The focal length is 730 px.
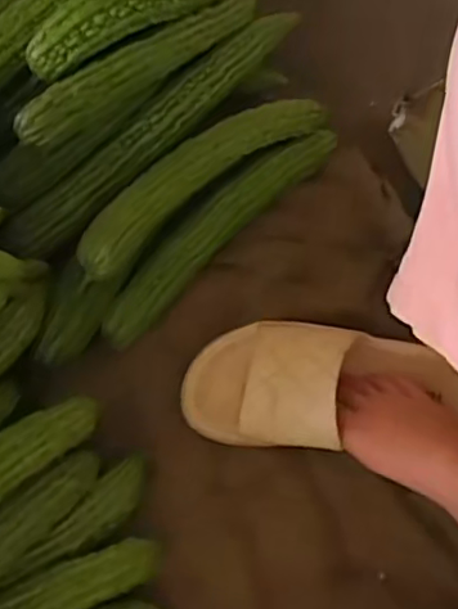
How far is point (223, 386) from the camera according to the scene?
1.975ft

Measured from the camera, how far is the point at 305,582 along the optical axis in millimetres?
599

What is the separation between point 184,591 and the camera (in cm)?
58.6

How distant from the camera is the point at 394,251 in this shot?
2.205ft

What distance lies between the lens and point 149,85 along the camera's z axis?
62.7 cm

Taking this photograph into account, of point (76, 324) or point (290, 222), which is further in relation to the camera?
point (290, 222)

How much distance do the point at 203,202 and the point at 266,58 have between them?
0.150 m

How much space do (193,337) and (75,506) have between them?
0.175 metres

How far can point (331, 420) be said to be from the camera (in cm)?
58.2

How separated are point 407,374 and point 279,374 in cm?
12.2

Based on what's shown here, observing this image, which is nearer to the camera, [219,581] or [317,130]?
[219,581]

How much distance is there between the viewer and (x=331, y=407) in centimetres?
58.3

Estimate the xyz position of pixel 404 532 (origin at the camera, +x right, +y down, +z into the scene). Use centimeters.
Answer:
(14.6, 19.0, 61.9)

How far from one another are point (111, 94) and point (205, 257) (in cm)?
16.6

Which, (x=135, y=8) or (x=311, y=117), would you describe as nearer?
(x=135, y=8)

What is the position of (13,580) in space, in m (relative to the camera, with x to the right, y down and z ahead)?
(-0.167, 0.212, 0.556)

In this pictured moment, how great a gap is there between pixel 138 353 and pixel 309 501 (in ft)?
0.632

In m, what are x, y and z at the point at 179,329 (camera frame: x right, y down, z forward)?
(-0.045, 0.022, 0.645)

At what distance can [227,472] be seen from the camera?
0.623 metres

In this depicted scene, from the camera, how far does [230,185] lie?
26.19 inches

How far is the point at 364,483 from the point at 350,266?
20.2 cm
